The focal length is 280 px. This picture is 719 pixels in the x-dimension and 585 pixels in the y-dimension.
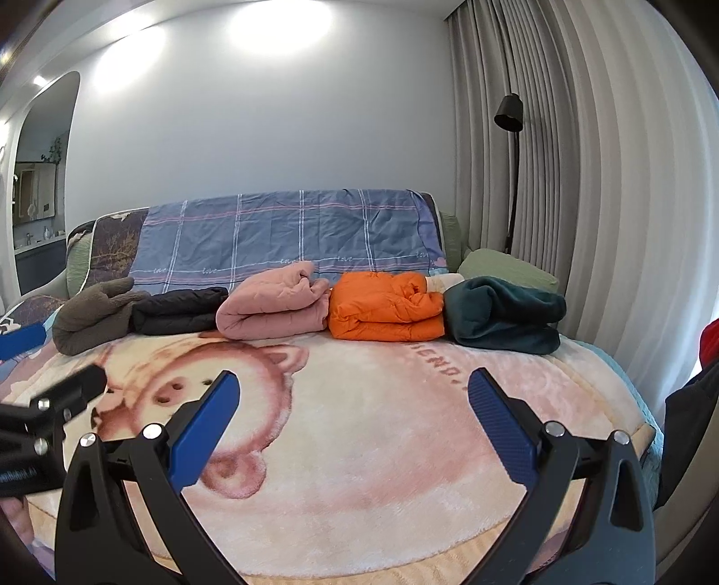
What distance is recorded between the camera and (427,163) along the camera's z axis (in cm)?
151.1

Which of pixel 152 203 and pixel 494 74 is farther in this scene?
pixel 152 203

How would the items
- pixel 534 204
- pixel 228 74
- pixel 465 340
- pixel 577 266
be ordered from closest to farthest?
pixel 465 340
pixel 577 266
pixel 534 204
pixel 228 74

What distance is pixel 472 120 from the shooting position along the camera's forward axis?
1.283 metres

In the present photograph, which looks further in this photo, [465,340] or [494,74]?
[494,74]

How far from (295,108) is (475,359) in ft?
5.011

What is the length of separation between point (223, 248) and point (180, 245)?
224 mm

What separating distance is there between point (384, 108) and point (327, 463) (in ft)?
5.580

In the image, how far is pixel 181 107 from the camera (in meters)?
1.108

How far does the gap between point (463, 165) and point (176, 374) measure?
5.748ft

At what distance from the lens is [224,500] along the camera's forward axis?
0.624 feet

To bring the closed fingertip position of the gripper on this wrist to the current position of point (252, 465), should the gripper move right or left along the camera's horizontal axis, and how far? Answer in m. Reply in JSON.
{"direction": "left", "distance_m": 0.114}

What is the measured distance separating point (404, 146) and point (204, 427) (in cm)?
168.4

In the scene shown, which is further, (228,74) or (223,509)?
(228,74)

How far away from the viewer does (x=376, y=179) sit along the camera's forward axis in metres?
1.471

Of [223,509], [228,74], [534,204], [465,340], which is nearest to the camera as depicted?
[223,509]

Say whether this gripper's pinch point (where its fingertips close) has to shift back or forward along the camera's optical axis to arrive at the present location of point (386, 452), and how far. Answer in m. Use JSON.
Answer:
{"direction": "forward", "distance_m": 0.134}

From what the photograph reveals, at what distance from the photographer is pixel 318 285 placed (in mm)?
541

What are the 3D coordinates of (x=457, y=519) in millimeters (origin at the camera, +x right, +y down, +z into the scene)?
(91, 204, 173)

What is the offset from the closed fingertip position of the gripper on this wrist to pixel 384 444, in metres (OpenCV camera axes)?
(0.030, 0.132, 0.144)

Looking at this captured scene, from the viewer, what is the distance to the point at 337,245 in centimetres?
123.6

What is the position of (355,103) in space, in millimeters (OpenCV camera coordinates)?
(-5, -1097, 1326)

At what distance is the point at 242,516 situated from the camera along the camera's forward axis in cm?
17.7

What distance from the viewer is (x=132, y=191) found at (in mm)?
1149

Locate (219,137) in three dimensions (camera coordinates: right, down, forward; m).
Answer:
(-0.761, -0.867, 1.221)

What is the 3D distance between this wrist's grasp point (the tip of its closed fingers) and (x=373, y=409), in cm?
23.0

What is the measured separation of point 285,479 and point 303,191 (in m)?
1.282
